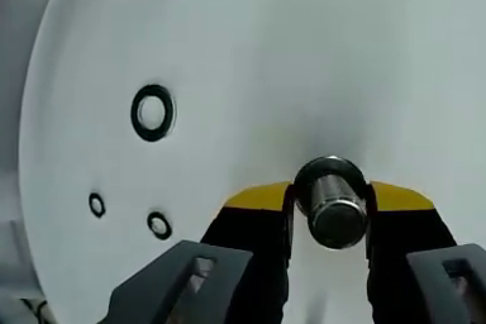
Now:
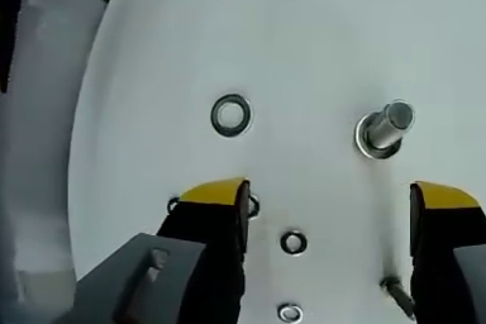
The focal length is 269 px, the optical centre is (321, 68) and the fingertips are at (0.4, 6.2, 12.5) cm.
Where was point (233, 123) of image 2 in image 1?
[153, 124]
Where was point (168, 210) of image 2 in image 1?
[91, 207]
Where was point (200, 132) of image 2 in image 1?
[121, 132]
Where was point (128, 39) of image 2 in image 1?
out of view
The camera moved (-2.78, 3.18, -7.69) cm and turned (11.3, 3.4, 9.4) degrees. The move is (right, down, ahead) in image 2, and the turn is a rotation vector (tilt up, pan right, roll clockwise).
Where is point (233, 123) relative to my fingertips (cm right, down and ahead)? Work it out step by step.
Same point in image 1: (153, 124)
Lens distortion: too large to triangulate
Depth by eye: about 19.9 cm
Right of the camera: about -6.9 cm
Down from the camera: about 4.3 cm
Offset = (right, down, depth) - fingertips = (-6.9, 4.3, 19.9) - (0.4, 6.2, 12.5) = (-7.3, -1.9, 7.4) cm
Would the fingertips close on that exact spot? no
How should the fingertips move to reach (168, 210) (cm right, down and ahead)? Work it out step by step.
Same point in image 1: (91, 207)
Lens distortion: too large to triangulate
Depth by eye: about 16.4 cm
Right of the camera: about -11.9 cm
Down from the camera: about 11.2 cm
Offset = (right, down, depth) - fingertips = (-11.9, 11.2, 16.4) - (0.4, 6.2, 12.5) = (-12.3, 5.0, 3.9) cm
Would the fingertips close on that exact spot? no
